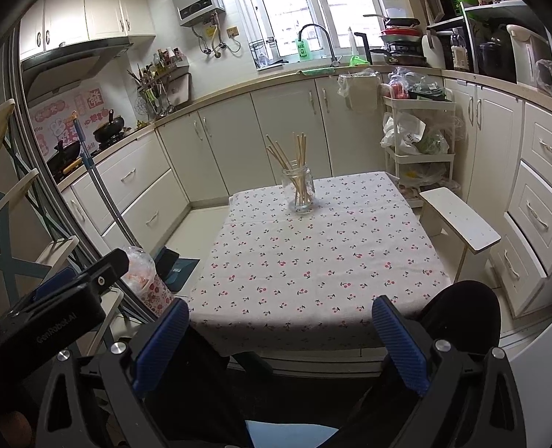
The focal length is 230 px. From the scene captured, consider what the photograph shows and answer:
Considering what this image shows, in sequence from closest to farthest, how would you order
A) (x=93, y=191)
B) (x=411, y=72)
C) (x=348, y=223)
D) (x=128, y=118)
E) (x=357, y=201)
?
(x=348, y=223), (x=357, y=201), (x=411, y=72), (x=93, y=191), (x=128, y=118)

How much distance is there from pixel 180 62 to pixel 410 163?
1.87 metres

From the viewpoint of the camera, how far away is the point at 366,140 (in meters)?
1.18

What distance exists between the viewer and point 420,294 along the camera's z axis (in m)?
0.31

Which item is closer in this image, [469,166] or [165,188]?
[469,166]

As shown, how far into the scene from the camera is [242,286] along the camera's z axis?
443 millimetres

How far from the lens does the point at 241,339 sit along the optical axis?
15.53 inches

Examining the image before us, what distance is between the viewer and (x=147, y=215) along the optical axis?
4.313ft

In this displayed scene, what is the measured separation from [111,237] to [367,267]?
1276mm

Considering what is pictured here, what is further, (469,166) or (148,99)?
(148,99)

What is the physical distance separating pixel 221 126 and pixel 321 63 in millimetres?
913

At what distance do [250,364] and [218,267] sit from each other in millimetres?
357

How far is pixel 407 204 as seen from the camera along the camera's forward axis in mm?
520

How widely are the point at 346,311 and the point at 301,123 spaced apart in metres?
1.14

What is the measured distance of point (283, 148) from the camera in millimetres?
1345

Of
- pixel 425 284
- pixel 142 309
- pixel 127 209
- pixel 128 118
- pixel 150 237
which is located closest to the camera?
pixel 425 284

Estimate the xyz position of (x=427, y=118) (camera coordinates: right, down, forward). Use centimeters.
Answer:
(75.1, -54.6, 85.2)

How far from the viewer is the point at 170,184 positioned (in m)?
1.55

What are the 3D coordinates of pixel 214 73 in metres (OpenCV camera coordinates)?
(-0.519, -1.272, 1.550)

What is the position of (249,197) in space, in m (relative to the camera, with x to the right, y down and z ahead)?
(-0.087, -0.090, 0.752)

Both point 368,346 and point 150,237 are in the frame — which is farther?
point 150,237

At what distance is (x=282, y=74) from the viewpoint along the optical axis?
141.4 cm

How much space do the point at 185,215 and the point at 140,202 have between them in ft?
1.58
